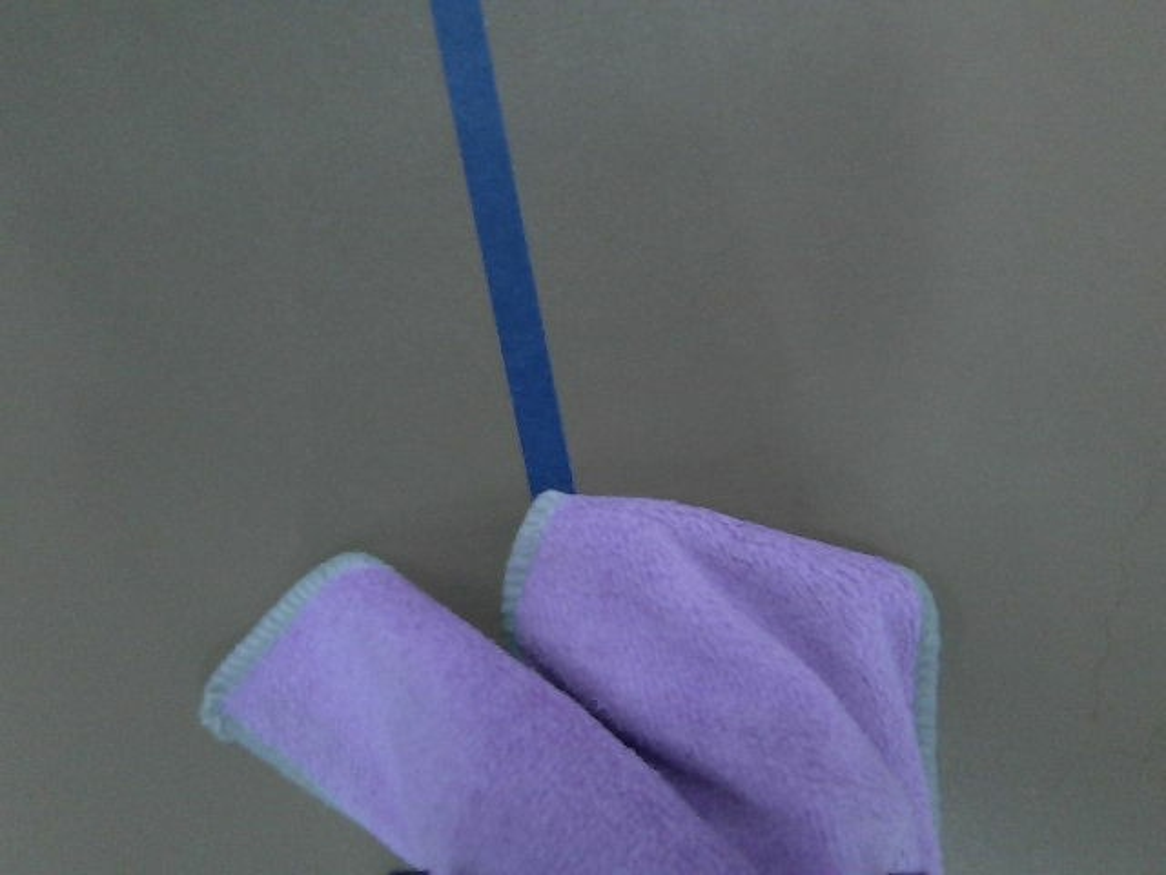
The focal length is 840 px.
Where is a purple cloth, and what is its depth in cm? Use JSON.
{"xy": [718, 710], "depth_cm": 16.2}
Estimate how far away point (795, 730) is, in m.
0.159
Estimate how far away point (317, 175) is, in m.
0.180
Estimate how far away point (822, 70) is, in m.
0.178
